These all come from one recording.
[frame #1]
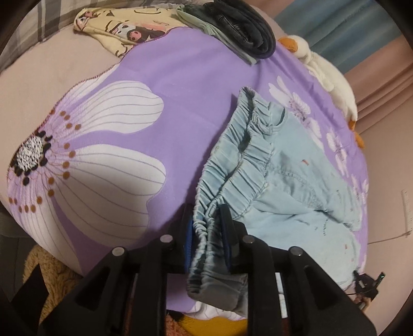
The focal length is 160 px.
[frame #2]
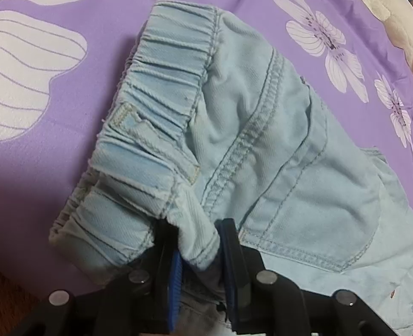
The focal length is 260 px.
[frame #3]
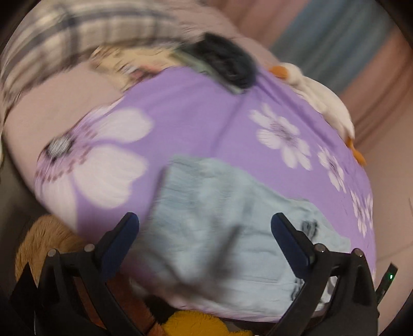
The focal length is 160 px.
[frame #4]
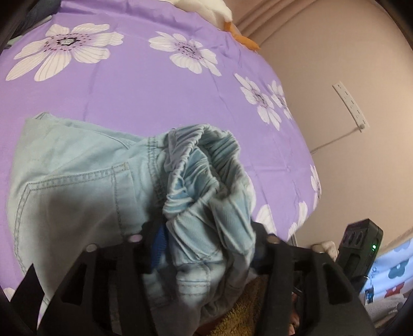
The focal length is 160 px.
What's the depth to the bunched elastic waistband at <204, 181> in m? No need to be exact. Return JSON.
{"value_m": 0.11}

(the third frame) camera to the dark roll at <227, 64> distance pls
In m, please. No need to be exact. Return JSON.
{"value_m": 0.36}

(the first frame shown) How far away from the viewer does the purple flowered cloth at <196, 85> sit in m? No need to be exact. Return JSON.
{"value_m": 0.18}

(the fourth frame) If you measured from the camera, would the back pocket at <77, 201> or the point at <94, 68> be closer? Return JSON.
{"value": "back pocket at <77, 201>"}

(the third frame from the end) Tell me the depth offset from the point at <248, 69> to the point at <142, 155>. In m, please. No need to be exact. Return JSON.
{"value_m": -0.03}

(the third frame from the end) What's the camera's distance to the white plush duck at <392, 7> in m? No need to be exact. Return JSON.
{"value_m": 0.58}

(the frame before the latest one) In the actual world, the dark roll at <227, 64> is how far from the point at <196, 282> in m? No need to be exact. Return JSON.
{"value_m": 0.46}

